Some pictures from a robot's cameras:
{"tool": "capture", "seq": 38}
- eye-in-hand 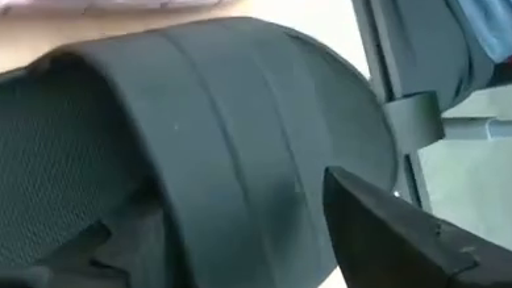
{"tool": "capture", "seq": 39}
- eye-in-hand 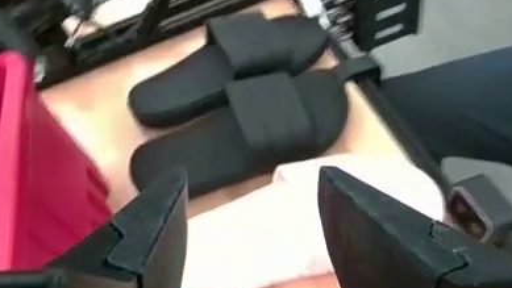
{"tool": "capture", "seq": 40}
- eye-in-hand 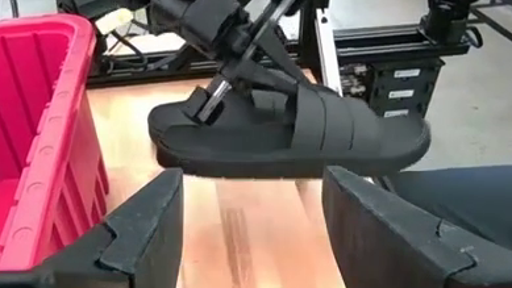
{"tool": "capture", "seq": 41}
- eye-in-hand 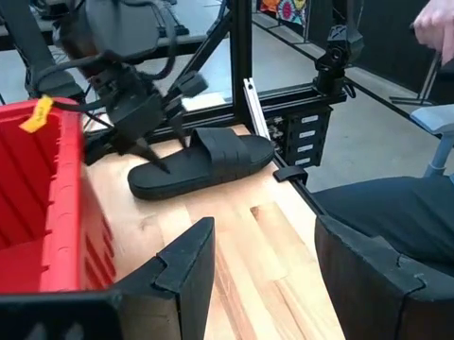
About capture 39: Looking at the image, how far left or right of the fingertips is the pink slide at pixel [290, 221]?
Right 2 inches
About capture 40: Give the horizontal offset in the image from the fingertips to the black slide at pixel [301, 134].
Right 3 inches
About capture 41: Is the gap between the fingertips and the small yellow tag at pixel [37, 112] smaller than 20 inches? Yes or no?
Yes
